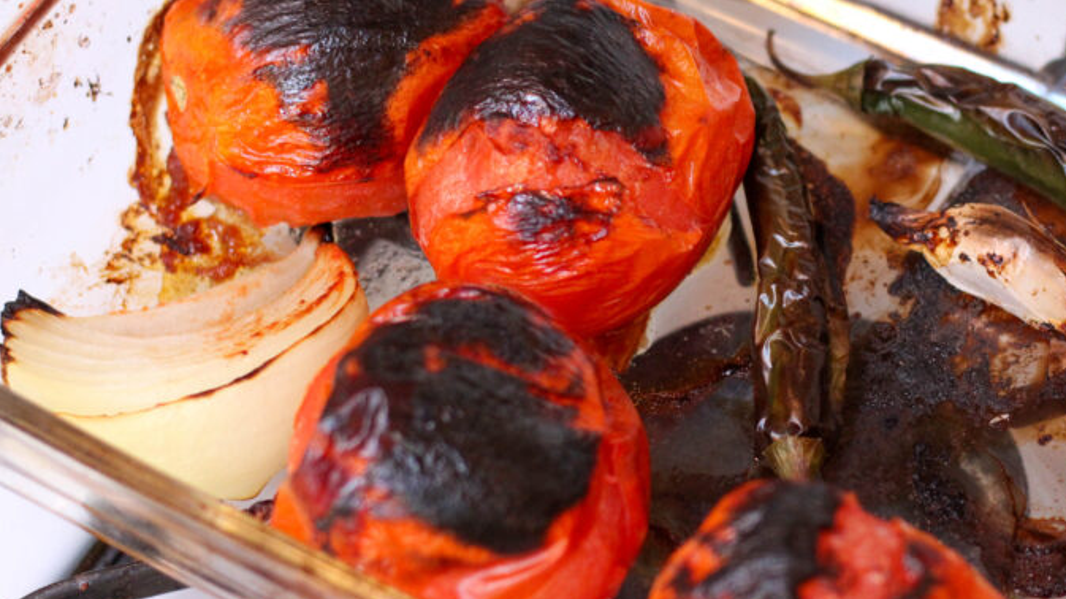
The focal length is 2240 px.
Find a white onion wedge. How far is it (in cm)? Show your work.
Location: (195, 368)
Opposite edges: (16, 390), (363, 319)
Span in the image = sqrt((363 - 16)^2 + (390 - 319)^2) = 354 px
True span ≈ 5.5 cm
Depth = focal length * true span / span in the image = 2240 * 5.5 / 354 = 34.8 cm
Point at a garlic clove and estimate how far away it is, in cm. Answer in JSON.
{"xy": [1000, 262], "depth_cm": 36.6}
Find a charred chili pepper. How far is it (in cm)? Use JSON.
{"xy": [1047, 165], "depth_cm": 38.1}
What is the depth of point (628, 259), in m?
0.343
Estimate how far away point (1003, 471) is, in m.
0.360
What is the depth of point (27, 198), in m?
0.371
